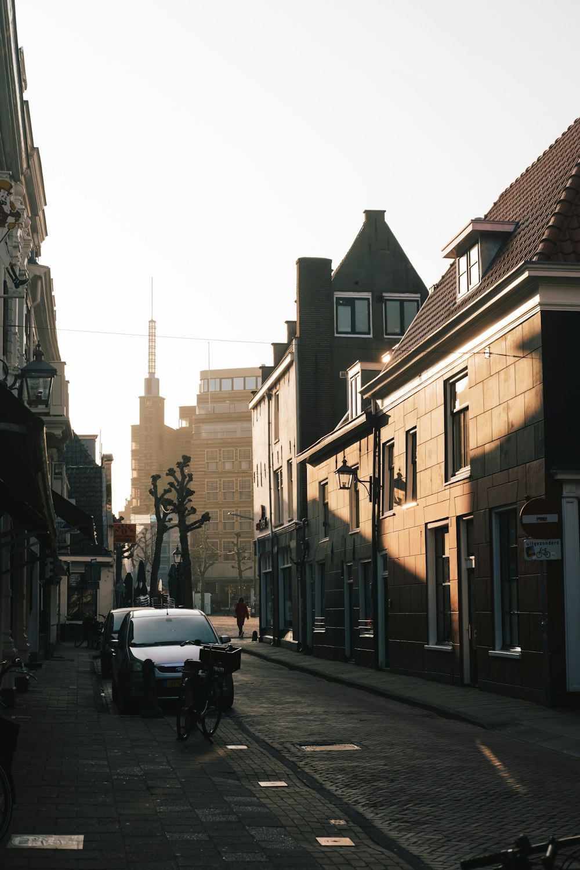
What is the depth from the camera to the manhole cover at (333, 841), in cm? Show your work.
Edge pixels: (317, 841), (353, 842)
Actual size across the view ≈ 24.9 cm
Apparent size = √((353 − 317)² + (842 − 841)²) = 36 px
Focal length ≈ 1070 px
Distance = focal length × actual size / apparent size = 1070 × 24.9 / 36 = 740.1 cm
